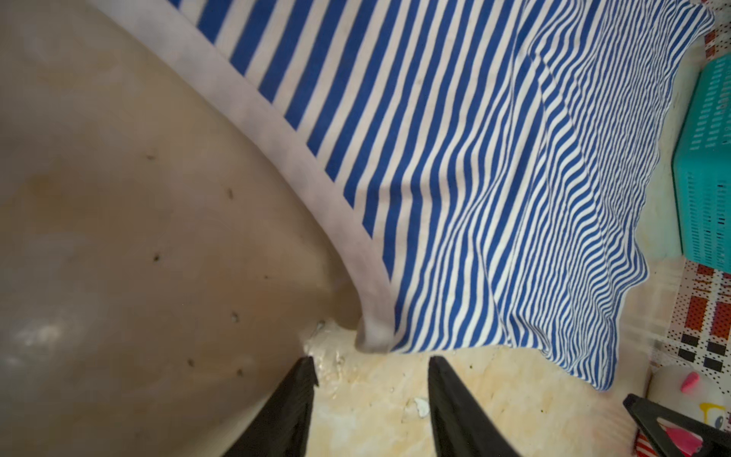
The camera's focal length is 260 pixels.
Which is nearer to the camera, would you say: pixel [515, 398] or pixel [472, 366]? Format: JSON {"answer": "pixel [472, 366]"}
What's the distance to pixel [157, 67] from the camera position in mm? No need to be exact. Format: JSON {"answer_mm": 69}
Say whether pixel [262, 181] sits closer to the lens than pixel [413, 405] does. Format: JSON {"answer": true}
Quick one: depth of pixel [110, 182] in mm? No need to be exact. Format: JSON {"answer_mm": 67}
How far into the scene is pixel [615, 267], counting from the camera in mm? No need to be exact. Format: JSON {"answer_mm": 276}
